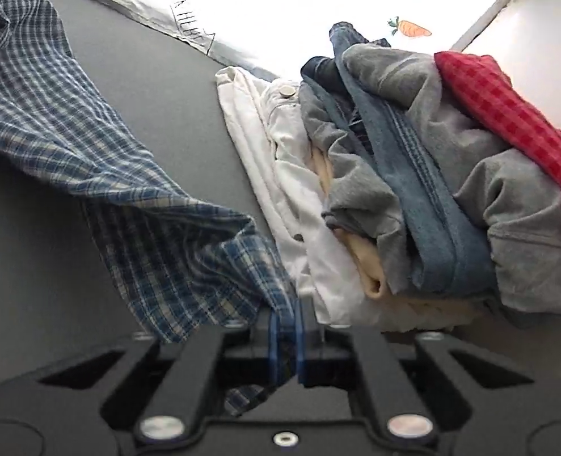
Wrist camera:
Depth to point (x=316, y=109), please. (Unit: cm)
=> 38.7 cm
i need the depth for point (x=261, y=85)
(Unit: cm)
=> 45.6 cm
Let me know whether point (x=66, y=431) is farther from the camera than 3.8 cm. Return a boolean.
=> true
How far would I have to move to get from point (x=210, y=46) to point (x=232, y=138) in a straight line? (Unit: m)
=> 0.203 m
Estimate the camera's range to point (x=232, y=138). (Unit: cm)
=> 41.8 cm
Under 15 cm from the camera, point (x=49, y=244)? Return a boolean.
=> false
